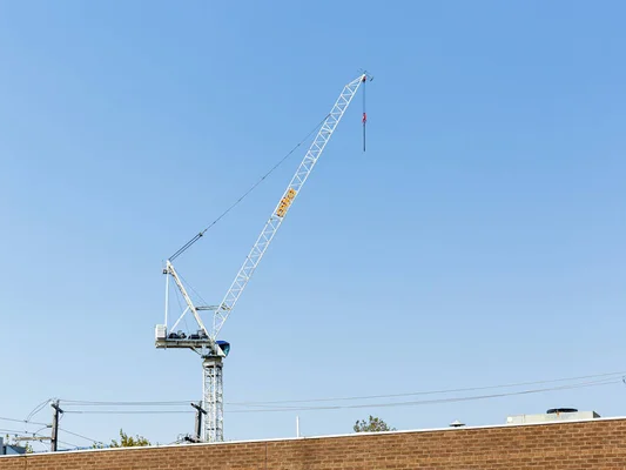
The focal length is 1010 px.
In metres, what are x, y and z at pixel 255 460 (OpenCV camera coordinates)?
(-2.17, 8.48, 38.17)

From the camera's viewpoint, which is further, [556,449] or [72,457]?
[72,457]

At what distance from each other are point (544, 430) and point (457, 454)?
313cm

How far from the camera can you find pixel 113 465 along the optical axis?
39880 mm

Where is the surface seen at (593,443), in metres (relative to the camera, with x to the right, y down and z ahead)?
(9.38, 6.97, 33.92)

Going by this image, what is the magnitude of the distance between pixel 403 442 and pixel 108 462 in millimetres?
11992

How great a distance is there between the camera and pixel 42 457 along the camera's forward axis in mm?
41231

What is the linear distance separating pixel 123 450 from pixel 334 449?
8716 mm

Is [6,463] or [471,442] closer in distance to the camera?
[471,442]

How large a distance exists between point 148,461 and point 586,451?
54.2ft

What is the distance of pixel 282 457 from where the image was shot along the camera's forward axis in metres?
37.7

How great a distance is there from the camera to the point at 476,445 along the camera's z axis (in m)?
35.4

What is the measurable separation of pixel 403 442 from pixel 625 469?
766cm

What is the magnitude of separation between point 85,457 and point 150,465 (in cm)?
312

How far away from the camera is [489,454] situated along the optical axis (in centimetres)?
3520

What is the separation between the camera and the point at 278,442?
124 feet

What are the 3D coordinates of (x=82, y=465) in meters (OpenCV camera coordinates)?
(-9.19, 9.21, 40.37)

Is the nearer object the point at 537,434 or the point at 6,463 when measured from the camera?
the point at 537,434

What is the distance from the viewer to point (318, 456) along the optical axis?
37.3 meters

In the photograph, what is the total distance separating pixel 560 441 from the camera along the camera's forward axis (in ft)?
113

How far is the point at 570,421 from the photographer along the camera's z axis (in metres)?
34.3
